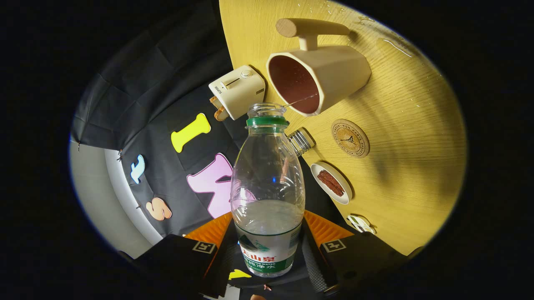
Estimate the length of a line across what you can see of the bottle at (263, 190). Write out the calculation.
Physical span: about 5.5 cm
Edges: (231, 190), (304, 190)
Apparent span = 304 - 231 = 73 px
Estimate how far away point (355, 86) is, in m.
0.101
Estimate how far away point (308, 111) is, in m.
0.117
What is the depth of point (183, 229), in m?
0.654
